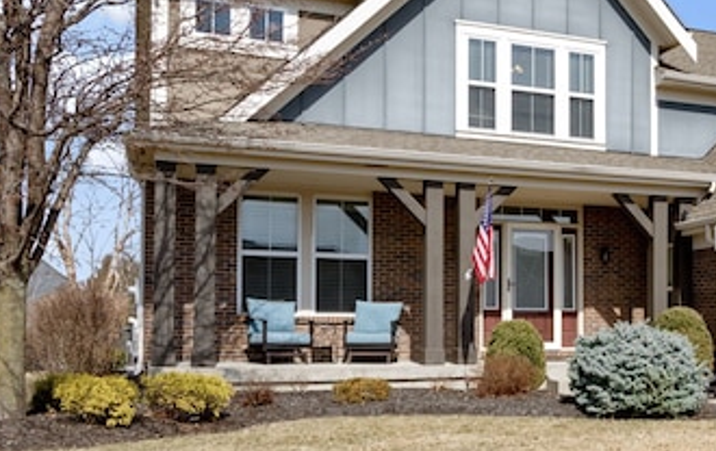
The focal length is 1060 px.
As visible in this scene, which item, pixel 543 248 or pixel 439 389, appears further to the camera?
pixel 543 248

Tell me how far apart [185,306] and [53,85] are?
16.8 ft

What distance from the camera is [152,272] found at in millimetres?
16384

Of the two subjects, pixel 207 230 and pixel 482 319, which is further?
pixel 482 319

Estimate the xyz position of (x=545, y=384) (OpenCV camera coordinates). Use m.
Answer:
(2.62, 2.23, 14.80)

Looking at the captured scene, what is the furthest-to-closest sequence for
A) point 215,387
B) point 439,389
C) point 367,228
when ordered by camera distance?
point 367,228 > point 439,389 > point 215,387

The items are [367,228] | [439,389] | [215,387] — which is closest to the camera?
[215,387]

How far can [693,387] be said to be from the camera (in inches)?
488

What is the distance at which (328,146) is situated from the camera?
14873 mm

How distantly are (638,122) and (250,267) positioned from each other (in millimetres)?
7224

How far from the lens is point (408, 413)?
498 inches

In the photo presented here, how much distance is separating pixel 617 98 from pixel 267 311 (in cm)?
712

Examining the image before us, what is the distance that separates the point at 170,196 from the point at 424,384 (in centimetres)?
439

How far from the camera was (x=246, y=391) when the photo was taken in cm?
1328

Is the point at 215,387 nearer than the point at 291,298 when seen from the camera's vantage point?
Yes

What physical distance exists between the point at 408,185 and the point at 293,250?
2.18 metres

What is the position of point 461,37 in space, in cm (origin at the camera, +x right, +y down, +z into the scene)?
(169, -310, 1735)

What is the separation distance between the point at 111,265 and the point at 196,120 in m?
18.6

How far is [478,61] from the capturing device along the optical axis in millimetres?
17517

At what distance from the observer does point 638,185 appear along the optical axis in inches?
658

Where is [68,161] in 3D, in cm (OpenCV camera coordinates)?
(-316, -72, 1216)

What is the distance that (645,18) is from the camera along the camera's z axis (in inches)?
722

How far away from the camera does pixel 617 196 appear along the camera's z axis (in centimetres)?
1701
